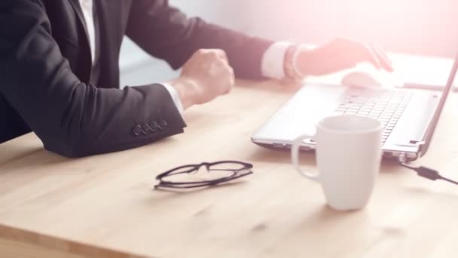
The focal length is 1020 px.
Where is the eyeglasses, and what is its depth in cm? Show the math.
Location: (209, 179)
Edges: (154, 185), (252, 167)
Apparent span = sqrt((252 - 154)^2 + (185 - 167)^2) = 100 px
Actual span ≈ 13.6 cm
Depth = focal length * actual span / apparent span = 1020 * 13.6 / 100 = 138.7 cm
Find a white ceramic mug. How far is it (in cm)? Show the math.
Location: (344, 159)
Edges: (343, 210), (345, 115)
Apparent span = sqrt((345 - 343)^2 + (210 - 115)^2) = 95 px
Actual span ≈ 11.6 cm
Depth = focal length * actual span / apparent span = 1020 * 11.6 / 95 = 124.5 cm
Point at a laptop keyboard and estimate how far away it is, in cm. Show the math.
Location: (376, 105)
Edges: (340, 102), (404, 109)
Apparent span = sqrt((404 - 340)^2 + (109 - 102)^2) = 64 px
Actual span ≈ 10.2 cm
Depth = focal length * actual span / apparent span = 1020 * 10.2 / 64 = 162.6 cm
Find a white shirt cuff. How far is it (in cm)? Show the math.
Location: (275, 60)
Edges: (269, 77), (281, 41)
Apparent span = sqrt((281 - 269)^2 + (77 - 41)^2) = 38 px
Actual span ≈ 6.9 cm
Depth = focal length * actual span / apparent span = 1020 * 6.9 / 38 = 185.2 cm
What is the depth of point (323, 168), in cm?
127.1
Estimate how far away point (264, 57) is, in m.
1.891
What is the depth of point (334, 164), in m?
1.256
